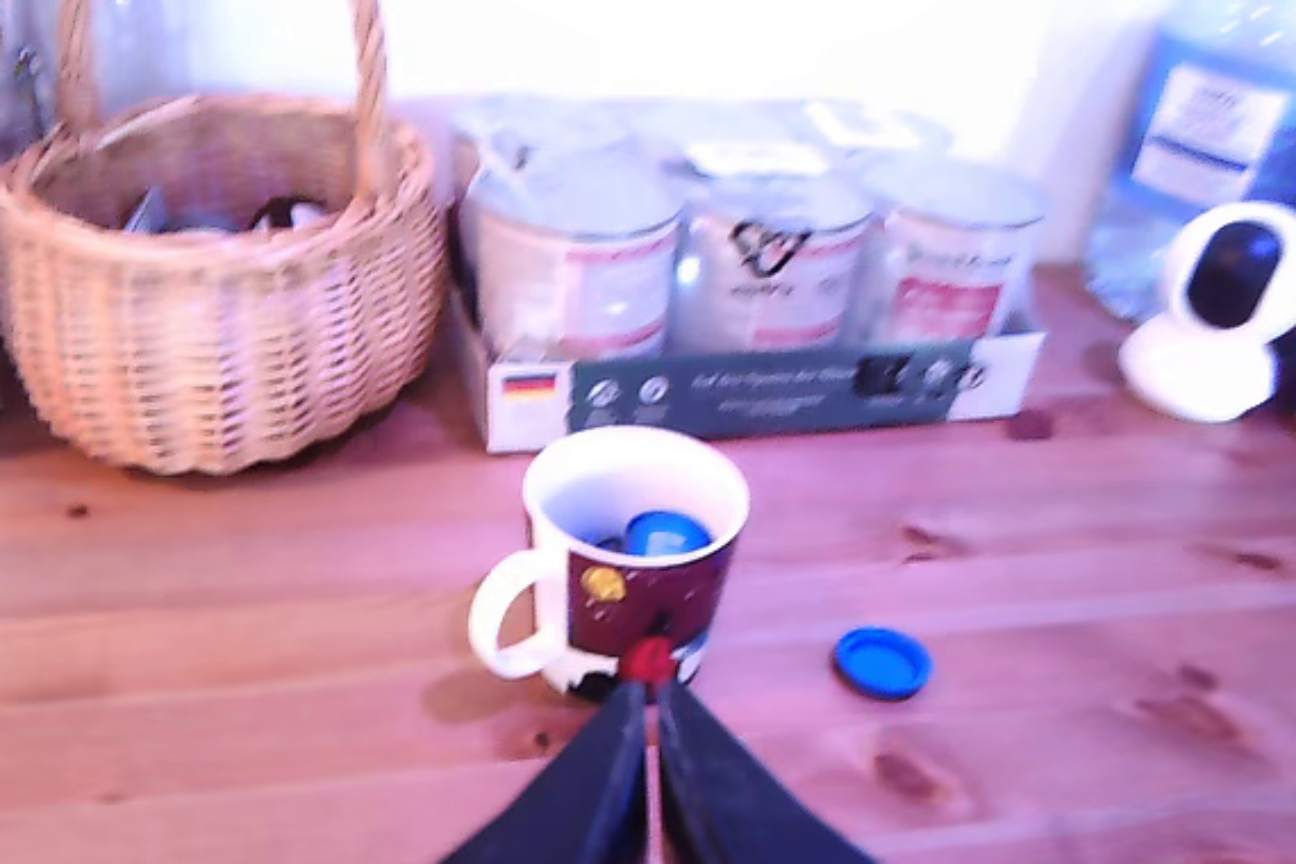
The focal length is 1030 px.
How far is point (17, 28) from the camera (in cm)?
53.3
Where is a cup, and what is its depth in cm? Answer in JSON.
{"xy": [603, 601], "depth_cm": 35.6}
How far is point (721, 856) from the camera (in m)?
0.088
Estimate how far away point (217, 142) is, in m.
0.576
